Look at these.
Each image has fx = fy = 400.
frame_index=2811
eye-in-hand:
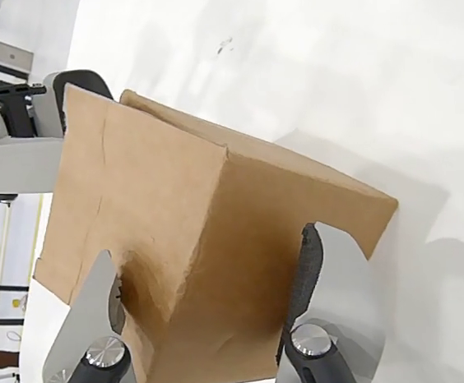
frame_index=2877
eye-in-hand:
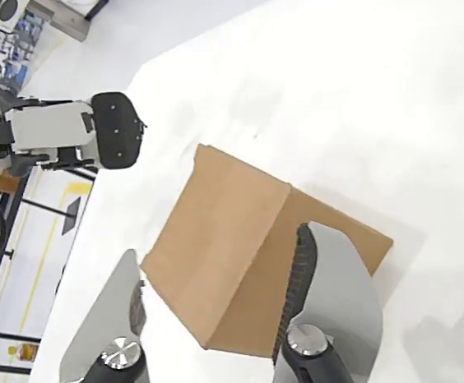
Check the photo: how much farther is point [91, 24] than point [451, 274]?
397.2 centimeters.

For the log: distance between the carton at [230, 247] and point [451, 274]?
10.4 centimeters.

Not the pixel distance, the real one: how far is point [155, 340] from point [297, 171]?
20.8 centimeters.

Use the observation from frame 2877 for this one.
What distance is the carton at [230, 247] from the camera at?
17.5 centimeters.

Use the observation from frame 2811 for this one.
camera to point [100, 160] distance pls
13.2 centimeters.

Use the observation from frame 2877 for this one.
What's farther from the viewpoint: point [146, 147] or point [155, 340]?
Point [146, 147].

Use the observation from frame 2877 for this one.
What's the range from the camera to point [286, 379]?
7.8 centimeters.

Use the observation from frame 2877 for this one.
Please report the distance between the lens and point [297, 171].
28.8 centimeters.

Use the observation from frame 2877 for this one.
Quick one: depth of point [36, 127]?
20.9 centimeters.

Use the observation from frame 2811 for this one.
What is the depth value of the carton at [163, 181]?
10.9 centimeters.

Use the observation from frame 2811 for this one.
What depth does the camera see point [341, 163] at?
17.3 centimeters.

